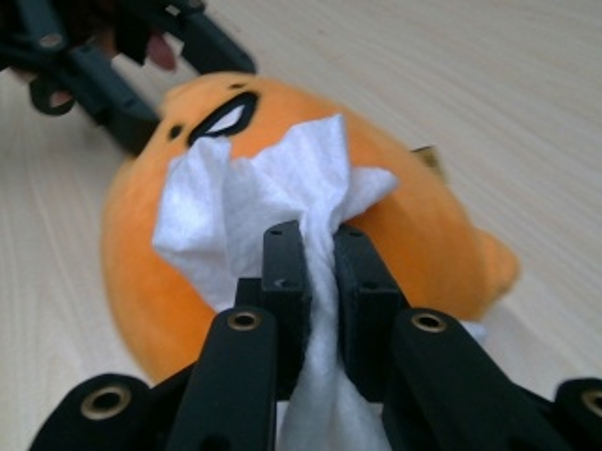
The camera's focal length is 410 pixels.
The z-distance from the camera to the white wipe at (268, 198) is 11 cm.
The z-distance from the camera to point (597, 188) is 23 cm.
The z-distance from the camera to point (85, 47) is 13 cm.
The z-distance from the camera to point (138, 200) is 11 cm.
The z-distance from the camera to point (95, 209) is 24 cm.
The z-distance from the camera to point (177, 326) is 10 cm.
